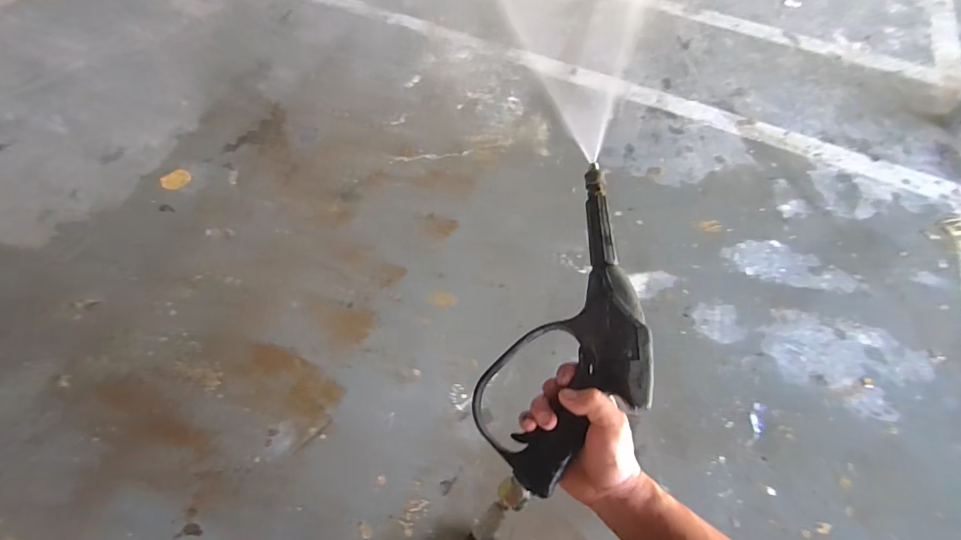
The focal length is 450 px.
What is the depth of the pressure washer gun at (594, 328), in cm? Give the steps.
Edge pixels: (603, 180), (477, 426)
Physical size ≈ 28.8 cm
Size in the image = √((603 - 477)² + (426 - 180)²) = 276 px
Distance from the camera = focal length × physical size / size in the image = 450 × 28.8 / 276 = 47.0 cm
